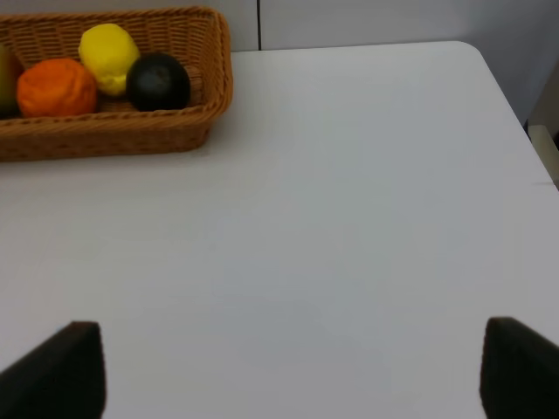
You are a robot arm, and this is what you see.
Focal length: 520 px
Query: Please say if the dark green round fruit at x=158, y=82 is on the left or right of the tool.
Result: The dark green round fruit at x=158, y=82 is positioned to the gripper's left.
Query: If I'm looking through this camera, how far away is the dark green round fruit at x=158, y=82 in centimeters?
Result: The range from the camera to the dark green round fruit at x=158, y=82 is 51.2 cm.
